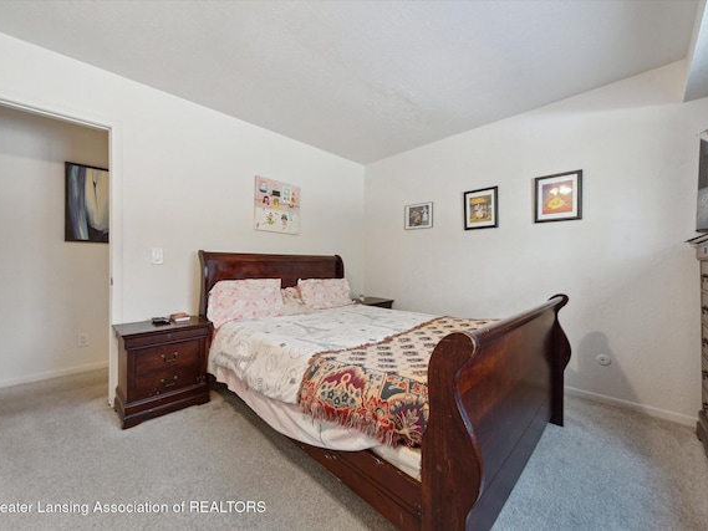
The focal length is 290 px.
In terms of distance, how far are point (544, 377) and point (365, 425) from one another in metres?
1.33

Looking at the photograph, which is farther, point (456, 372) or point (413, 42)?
point (413, 42)

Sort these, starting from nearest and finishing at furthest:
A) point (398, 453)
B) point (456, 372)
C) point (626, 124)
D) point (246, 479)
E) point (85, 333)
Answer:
point (456, 372) → point (398, 453) → point (246, 479) → point (626, 124) → point (85, 333)

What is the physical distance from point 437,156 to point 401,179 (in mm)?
532

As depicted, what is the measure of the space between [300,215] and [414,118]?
1.61 m

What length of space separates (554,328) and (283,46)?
265 cm

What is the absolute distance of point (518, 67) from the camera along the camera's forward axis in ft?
7.20

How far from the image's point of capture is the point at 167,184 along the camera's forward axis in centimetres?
246

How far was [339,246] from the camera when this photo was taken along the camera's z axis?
3942 millimetres

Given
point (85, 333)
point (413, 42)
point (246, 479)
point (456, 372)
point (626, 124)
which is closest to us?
point (456, 372)

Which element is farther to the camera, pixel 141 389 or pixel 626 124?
pixel 626 124

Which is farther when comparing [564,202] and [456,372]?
[564,202]

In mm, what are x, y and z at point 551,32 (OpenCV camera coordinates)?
(1213, -1435, 1866)

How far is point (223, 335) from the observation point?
2225 millimetres

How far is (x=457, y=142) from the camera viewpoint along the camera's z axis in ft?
10.8

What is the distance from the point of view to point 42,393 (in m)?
2.28

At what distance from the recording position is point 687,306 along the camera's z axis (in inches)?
84.7

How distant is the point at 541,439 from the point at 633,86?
2.67 metres

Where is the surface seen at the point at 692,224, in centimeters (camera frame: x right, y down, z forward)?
(232, -28, 212)

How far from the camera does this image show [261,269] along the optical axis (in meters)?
2.95

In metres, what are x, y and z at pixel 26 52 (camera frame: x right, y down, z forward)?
(-2.16, -1.40, 1.84)

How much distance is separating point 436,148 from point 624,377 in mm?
2739

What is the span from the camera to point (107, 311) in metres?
2.92
